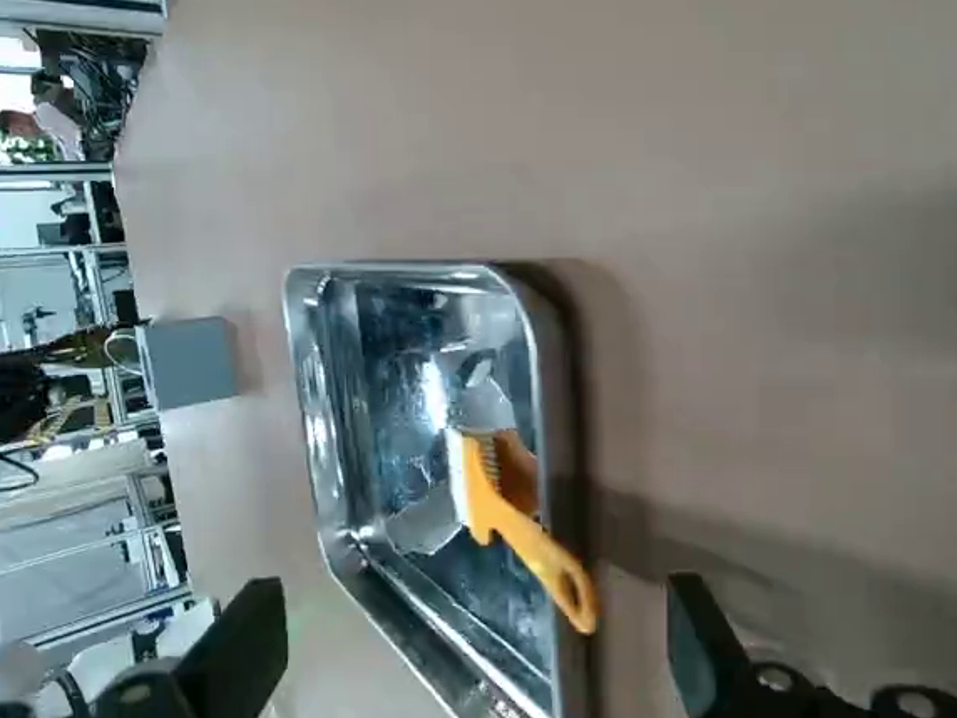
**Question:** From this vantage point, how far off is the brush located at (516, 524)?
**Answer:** 8.6 in

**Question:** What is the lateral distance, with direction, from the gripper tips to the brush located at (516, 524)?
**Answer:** right by 0.3 in

